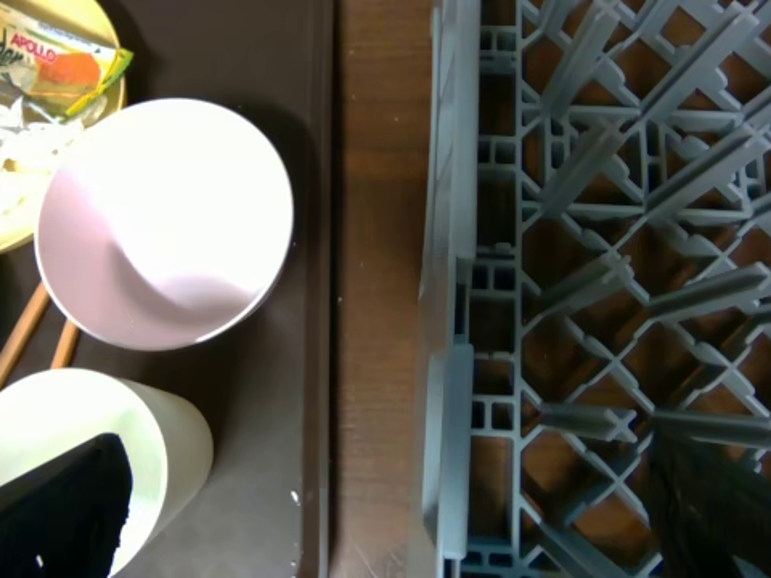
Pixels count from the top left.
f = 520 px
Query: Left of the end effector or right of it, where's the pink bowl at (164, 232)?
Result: Left, I think.
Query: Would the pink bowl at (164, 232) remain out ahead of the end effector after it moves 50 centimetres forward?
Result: No.
